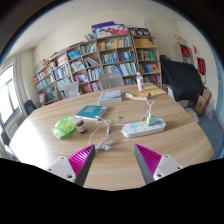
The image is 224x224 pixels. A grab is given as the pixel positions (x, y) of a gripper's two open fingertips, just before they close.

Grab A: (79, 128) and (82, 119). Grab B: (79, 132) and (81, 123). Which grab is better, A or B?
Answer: A

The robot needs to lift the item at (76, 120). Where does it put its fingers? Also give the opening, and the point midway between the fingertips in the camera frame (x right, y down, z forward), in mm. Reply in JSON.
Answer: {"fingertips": [[73, 126], [85, 120]], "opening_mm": 77, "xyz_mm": [-190, 70, 483]}

